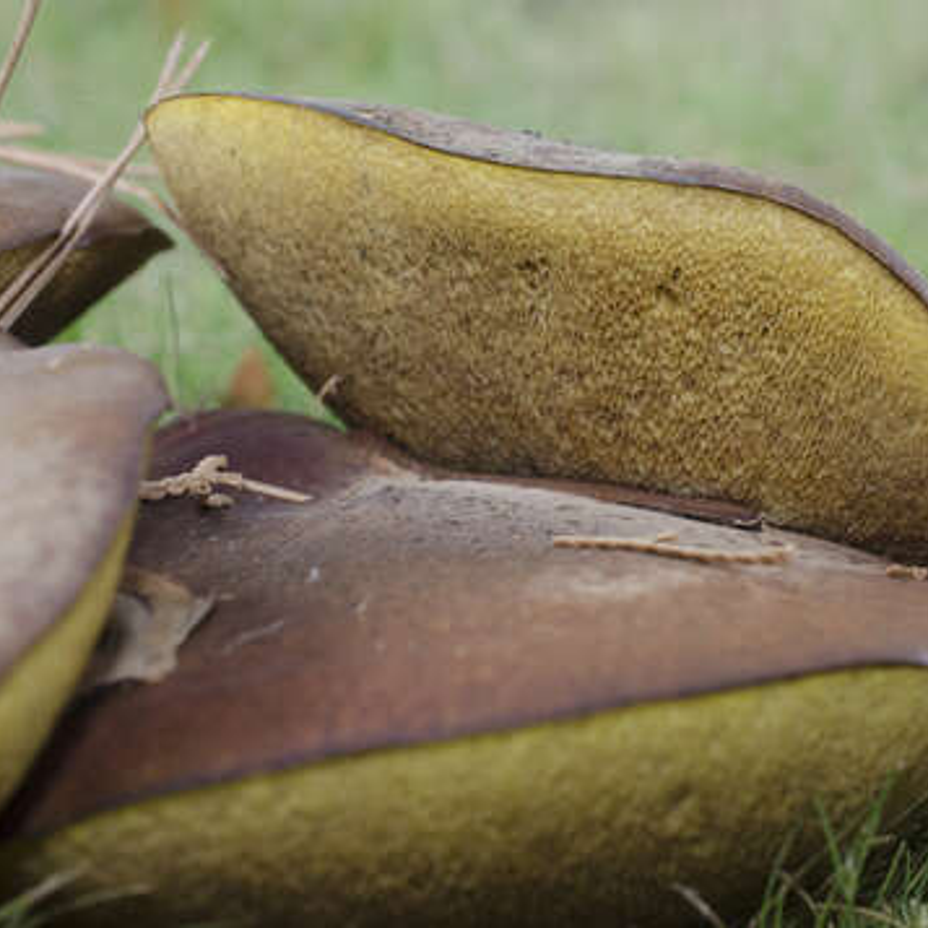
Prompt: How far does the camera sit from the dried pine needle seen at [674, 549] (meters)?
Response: 0.191 meters.

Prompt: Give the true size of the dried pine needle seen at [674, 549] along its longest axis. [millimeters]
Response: 22 millimeters.

